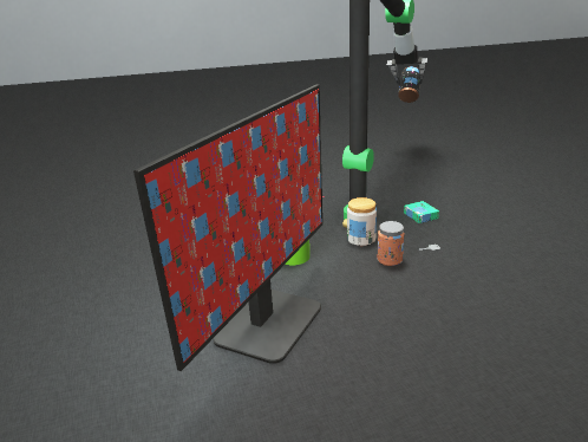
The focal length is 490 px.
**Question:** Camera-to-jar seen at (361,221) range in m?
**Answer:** Approx. 1.3 meters

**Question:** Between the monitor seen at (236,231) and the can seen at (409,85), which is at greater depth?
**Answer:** The can

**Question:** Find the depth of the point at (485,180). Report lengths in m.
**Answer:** Approx. 1.8 meters

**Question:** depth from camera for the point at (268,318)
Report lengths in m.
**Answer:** Approx. 1.1 meters

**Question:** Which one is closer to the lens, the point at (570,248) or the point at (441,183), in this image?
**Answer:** The point at (570,248)

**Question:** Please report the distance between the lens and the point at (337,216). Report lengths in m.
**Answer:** Approx. 1.6 meters

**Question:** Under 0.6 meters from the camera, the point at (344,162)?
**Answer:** No

